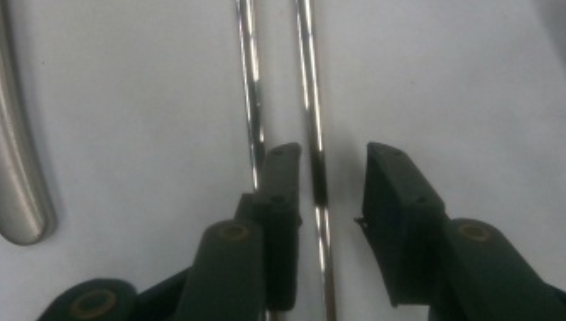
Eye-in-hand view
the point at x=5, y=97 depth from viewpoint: 11.9 centimeters
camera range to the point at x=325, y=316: 12.6 centimeters
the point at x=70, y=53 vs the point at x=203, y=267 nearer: The point at x=203, y=267
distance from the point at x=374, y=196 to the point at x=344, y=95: 4.1 centimeters
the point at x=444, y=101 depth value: 11.5 centimeters
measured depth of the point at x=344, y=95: 11.6 centimeters
